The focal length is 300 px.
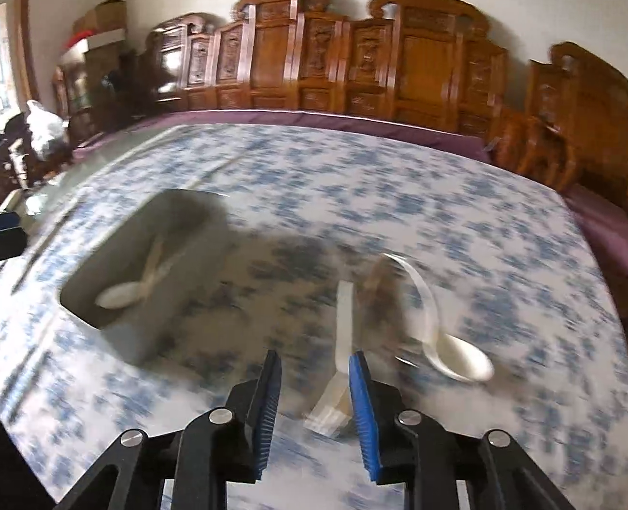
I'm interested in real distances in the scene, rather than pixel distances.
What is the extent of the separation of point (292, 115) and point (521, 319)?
1180mm

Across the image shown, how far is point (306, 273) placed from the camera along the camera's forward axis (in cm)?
31.1

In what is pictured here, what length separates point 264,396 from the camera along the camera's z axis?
0.087 m

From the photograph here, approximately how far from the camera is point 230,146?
60.9cm

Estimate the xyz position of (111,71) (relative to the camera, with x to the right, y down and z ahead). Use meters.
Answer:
(-1.244, -1.196, 1.272)

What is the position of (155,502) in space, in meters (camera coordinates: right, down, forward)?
(-0.041, 0.060, 0.047)

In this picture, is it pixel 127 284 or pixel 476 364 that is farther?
pixel 127 284

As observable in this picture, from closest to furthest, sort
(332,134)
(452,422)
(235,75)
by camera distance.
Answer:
(452,422) < (332,134) < (235,75)

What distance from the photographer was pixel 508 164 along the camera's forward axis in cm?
76.1

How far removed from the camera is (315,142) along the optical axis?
0.608 meters

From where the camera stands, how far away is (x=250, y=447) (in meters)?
0.065

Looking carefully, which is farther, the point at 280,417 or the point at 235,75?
the point at 235,75

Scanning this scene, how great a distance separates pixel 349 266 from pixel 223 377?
0.172m

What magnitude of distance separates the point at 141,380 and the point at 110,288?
139mm

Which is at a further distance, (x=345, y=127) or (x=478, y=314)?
(x=345, y=127)

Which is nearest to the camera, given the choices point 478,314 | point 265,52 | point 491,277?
point 478,314

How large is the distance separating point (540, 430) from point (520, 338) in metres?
0.099

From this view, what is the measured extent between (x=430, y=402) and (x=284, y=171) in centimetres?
41.7

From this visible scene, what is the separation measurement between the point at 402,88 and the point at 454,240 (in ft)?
3.353

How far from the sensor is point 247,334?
0.831ft

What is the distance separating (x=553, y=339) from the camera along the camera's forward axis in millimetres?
237

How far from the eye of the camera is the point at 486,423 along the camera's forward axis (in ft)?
0.595

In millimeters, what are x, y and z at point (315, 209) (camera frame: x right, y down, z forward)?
(2, -62, 404)
